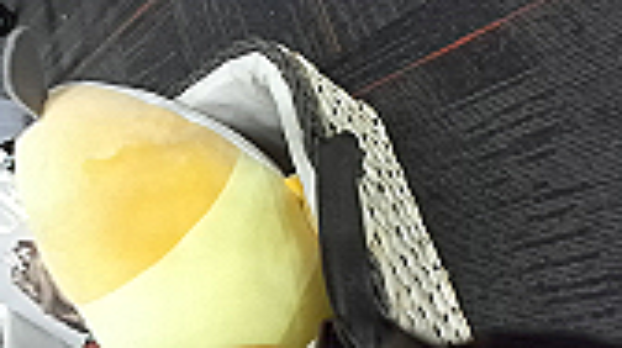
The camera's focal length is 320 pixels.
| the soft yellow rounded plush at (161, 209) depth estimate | 16.2 centimeters |
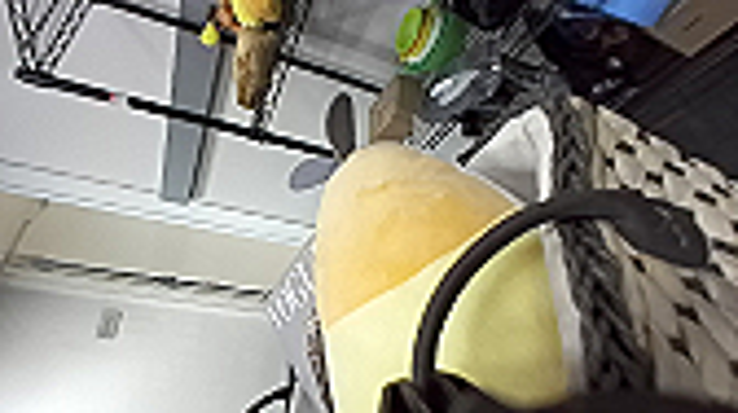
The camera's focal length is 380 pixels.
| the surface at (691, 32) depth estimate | 67.4 centimeters |
